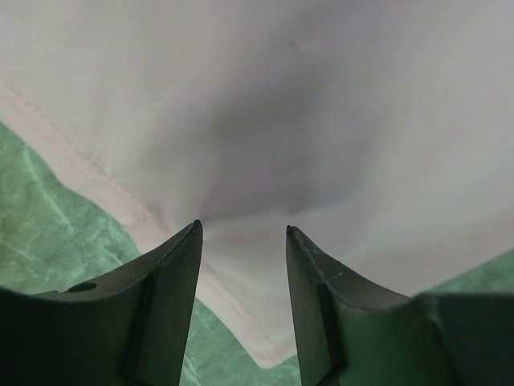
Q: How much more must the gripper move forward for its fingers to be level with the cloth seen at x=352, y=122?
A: Approximately 3.6 centimetres.
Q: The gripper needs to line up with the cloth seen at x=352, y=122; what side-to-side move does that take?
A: 4.9 centimetres right.
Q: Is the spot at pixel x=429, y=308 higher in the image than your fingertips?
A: No.
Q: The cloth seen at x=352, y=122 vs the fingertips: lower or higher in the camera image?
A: Higher.
